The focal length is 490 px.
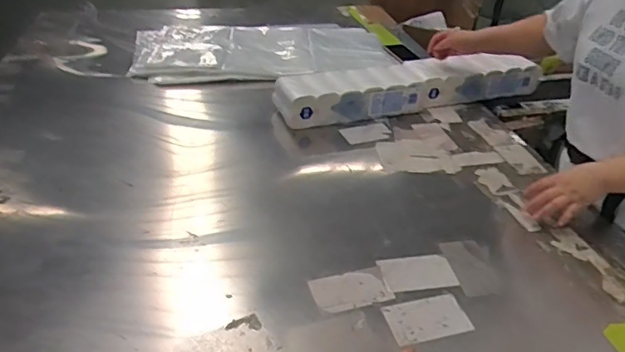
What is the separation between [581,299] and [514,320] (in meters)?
0.13

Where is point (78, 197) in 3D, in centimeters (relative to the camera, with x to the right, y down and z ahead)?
(-56.7, 5.1, 118.9)

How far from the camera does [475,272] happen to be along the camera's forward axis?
840 millimetres

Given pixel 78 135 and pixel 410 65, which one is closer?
pixel 78 135

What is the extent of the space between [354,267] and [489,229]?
0.30 m

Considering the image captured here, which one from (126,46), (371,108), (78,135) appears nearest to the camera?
(78,135)

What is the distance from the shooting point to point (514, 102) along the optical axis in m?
1.36

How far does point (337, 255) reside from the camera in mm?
843

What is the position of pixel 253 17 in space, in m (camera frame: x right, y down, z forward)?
(-0.216, -0.577, 1.787)

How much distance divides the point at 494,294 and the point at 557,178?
11.18 inches

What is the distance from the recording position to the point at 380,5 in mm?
1932

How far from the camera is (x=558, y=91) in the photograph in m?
1.35

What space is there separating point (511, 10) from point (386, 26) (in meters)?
0.92

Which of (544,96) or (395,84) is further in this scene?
(544,96)

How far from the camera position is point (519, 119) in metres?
1.28

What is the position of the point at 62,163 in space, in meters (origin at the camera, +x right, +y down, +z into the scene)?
(-0.547, -0.028, 1.074)

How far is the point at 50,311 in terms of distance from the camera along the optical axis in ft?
2.31

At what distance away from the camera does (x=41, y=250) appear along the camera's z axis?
79.3cm

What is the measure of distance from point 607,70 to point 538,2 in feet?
5.30

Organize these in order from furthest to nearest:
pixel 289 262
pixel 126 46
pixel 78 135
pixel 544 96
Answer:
1. pixel 126 46
2. pixel 544 96
3. pixel 78 135
4. pixel 289 262

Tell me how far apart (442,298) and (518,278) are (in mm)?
145

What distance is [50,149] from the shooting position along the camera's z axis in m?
1.03

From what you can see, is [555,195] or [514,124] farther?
[514,124]
